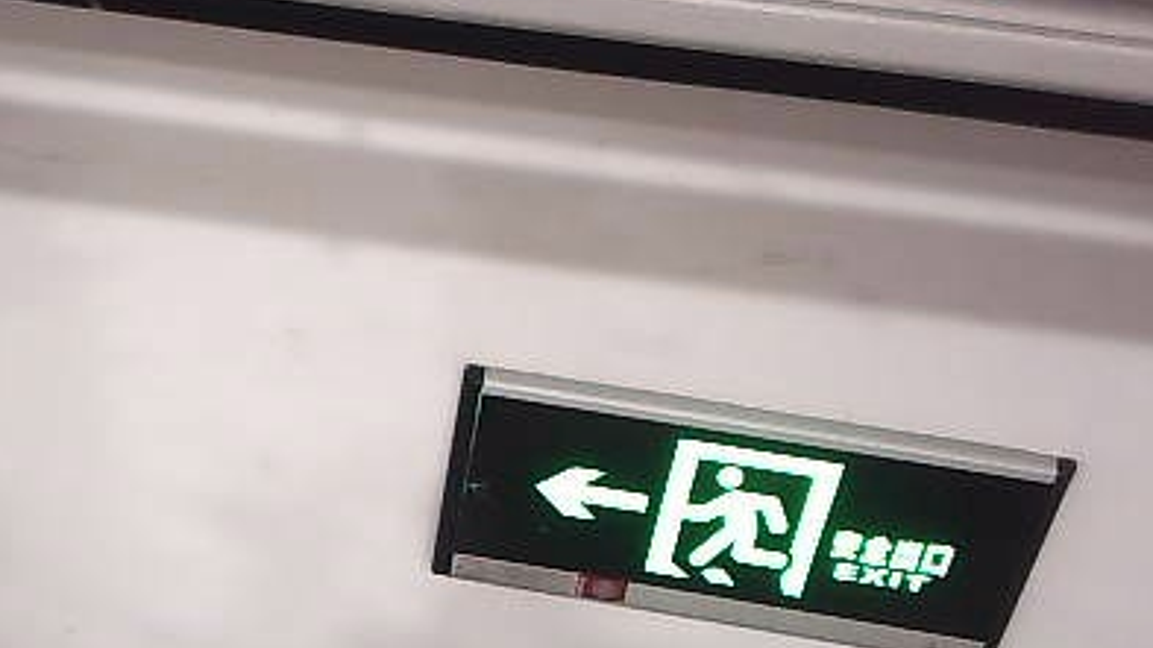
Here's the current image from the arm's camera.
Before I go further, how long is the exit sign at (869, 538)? Roughly 36.8 cm.
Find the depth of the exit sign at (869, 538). Roughly 84.5 cm.
